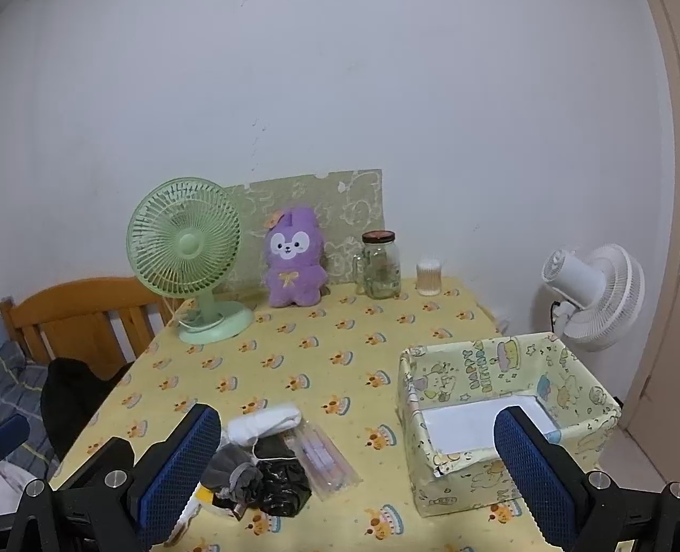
The spot at pixel (310, 287) appears at a camera distance of 73.1 centimetres.
The camera is separated from the patterned box near (467, 426) by 33.1 centimetres.
Seen from the camera, the spot at pixel (384, 393) lies at a depth of 43.1 centimetres.
Looking through the camera, the spot at pixel (257, 80) is about 68.0 centimetres away.
In terms of distance to the camera, between the spot at pixel (143, 441) and the spot at pixel (274, 173) the larger belongs to the spot at pixel (274, 173).
